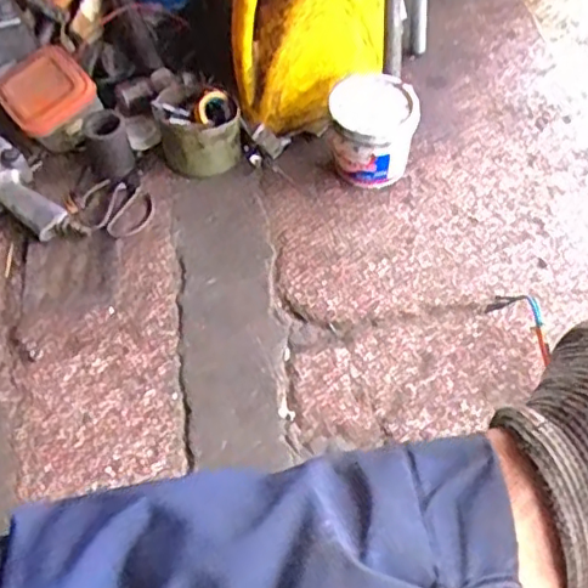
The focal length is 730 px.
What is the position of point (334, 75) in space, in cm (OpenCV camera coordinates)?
(6.1, -32.8, 108.6)

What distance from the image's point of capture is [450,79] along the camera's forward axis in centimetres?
124.0

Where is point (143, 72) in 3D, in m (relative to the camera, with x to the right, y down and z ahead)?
(-0.235, -0.350, 1.162)

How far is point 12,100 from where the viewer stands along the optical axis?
1128 mm

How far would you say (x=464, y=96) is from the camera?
119.5cm

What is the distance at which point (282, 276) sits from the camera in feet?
3.15

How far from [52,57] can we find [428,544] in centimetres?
110.3

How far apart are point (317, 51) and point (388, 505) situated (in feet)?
3.06

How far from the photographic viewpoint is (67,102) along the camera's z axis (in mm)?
1038

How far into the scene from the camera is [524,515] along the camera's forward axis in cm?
21.3

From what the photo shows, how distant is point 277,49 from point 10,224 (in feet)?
1.43

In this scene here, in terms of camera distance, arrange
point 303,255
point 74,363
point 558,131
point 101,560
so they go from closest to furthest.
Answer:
point 101,560 → point 74,363 → point 303,255 → point 558,131

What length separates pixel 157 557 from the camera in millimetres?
196

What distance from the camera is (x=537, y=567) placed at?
0.21 m

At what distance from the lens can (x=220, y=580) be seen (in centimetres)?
18.7

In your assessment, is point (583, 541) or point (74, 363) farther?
point (74, 363)

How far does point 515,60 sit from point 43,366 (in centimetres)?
91.8

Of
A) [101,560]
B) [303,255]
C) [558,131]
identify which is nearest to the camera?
[101,560]

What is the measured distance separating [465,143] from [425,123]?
0.08 meters

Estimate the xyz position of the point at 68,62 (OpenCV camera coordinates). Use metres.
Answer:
(-0.347, -0.359, 1.152)

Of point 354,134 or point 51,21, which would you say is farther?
point 51,21

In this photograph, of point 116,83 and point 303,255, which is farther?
point 116,83
